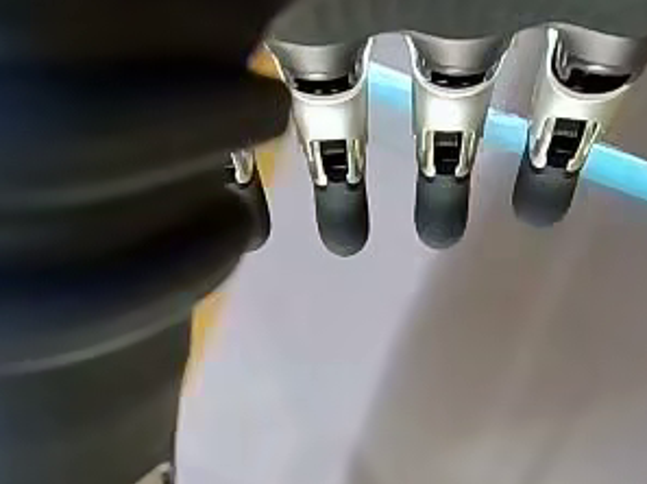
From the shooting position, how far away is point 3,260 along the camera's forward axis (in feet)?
0.19

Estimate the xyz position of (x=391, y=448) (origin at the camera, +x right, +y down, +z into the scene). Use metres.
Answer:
(0.069, 0.213, 0.691)

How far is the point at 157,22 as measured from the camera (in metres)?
0.06

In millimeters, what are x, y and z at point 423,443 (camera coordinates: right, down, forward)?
(102, 207, 684)

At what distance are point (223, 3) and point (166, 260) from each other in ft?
0.07

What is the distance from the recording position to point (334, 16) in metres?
0.09

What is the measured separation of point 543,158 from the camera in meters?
0.16

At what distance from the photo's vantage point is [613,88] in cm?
13.6

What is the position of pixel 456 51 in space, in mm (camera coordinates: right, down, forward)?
(26, -36, 139)

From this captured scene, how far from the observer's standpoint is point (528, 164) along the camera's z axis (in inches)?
6.47

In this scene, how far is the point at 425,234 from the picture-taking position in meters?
0.20

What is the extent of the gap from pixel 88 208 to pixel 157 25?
0.049ft

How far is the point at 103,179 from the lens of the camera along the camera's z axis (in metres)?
0.06

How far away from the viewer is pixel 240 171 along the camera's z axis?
183 mm

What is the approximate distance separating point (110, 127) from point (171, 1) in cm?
1.1

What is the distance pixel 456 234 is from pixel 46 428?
14.6 cm
